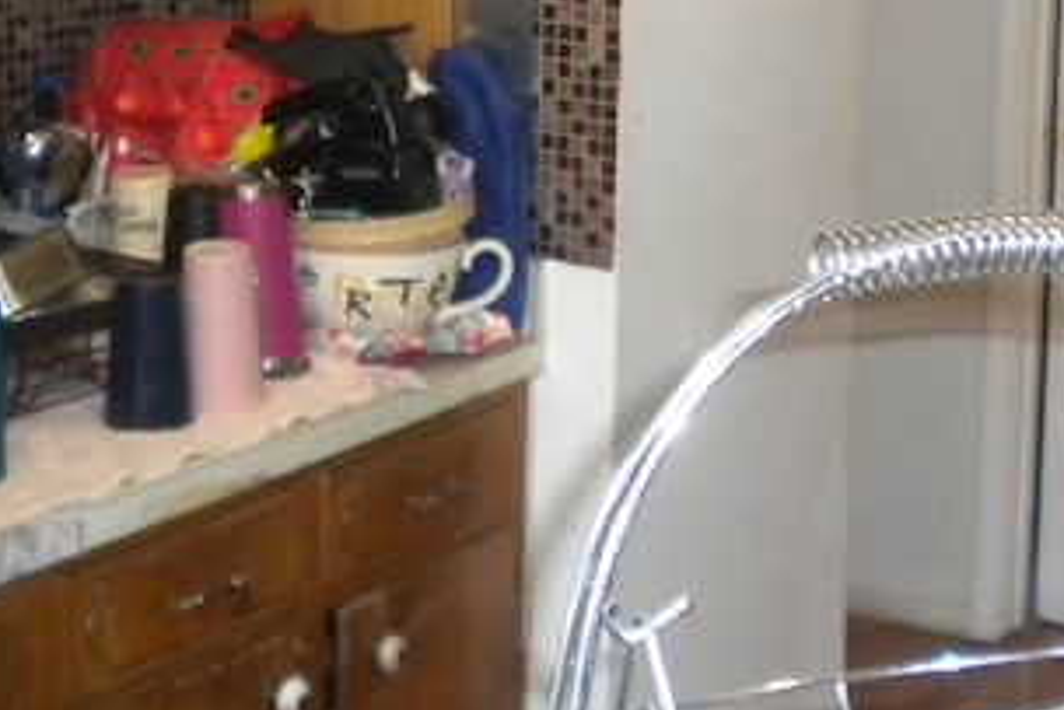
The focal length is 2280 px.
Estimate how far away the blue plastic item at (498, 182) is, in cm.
264.8
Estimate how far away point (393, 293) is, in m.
2.531
